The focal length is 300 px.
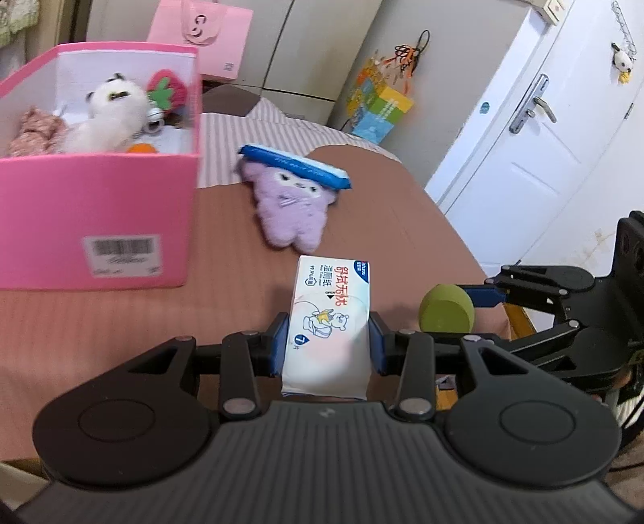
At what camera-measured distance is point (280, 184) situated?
0.273 metres

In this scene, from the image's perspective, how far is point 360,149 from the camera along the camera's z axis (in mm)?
511

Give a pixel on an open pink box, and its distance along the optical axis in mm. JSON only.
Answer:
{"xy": [100, 213], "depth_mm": 125}

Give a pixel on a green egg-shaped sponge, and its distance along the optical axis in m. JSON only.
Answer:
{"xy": [446, 309], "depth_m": 0.180}

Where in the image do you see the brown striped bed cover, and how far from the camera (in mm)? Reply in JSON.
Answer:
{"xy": [160, 322], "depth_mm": 175}

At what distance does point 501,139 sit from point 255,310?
857 millimetres

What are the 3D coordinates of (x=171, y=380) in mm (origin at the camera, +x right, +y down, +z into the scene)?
(-39, 33, 63)

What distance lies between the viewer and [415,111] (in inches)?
32.64

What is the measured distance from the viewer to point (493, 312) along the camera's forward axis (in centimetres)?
33.8

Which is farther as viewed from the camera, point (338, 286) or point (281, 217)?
point (281, 217)

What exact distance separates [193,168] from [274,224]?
11.8 centimetres

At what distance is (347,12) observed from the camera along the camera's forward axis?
0.885m

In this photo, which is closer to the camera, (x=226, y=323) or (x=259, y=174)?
(x=226, y=323)

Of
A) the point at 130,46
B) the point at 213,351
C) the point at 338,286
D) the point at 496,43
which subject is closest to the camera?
the point at 213,351

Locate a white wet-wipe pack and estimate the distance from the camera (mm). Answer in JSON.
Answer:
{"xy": [330, 318], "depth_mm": 148}

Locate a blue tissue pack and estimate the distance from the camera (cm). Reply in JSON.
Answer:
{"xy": [296, 165], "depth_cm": 29.8}

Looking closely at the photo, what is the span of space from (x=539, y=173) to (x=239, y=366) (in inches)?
47.57

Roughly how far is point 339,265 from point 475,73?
762 mm

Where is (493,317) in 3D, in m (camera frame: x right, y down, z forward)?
(0.212, 0.087, 0.331)

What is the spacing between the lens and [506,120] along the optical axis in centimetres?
68.9

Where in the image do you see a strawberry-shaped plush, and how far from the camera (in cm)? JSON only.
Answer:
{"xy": [167, 88], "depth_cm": 28.2}

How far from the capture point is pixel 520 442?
0.040 metres

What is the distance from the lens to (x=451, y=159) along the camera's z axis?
0.758 meters
